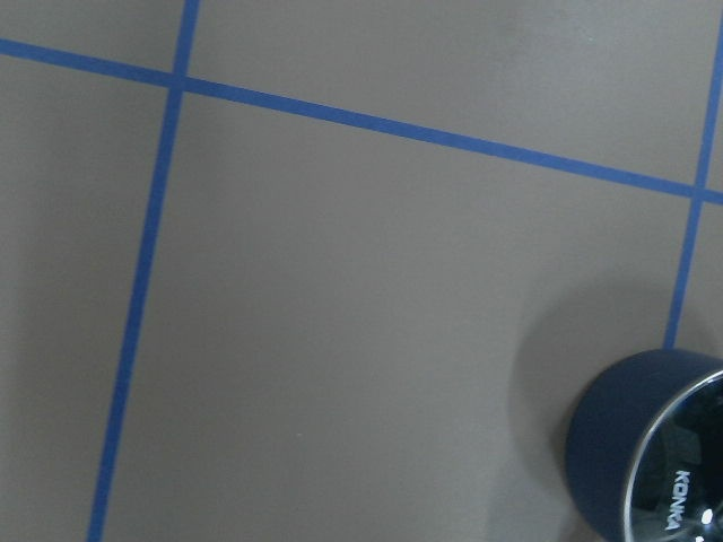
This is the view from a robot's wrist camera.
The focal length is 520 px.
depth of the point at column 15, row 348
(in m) ~0.354 m
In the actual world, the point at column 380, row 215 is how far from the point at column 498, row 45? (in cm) ~15.3 cm
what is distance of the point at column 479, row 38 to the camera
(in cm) ~38.4 cm
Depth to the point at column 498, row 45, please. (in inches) ~15.2 in
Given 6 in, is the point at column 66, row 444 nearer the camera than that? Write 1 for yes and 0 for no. 0
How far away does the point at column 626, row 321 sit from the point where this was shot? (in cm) ~40.9 cm
